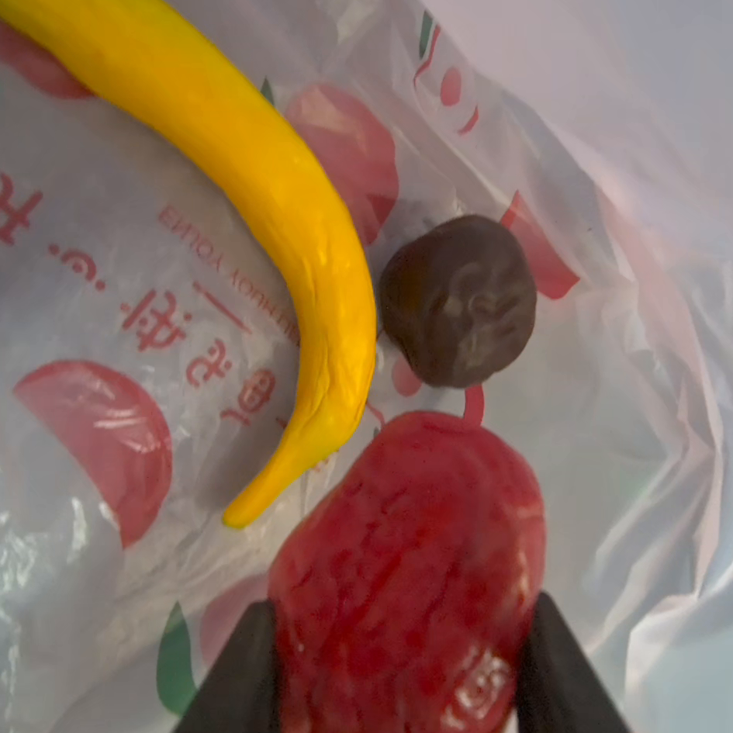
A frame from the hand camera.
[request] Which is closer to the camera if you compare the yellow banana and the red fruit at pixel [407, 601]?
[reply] the red fruit
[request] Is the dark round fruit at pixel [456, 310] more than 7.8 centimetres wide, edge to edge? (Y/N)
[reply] N
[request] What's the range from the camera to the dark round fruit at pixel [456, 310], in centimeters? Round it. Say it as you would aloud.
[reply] nineteen centimetres
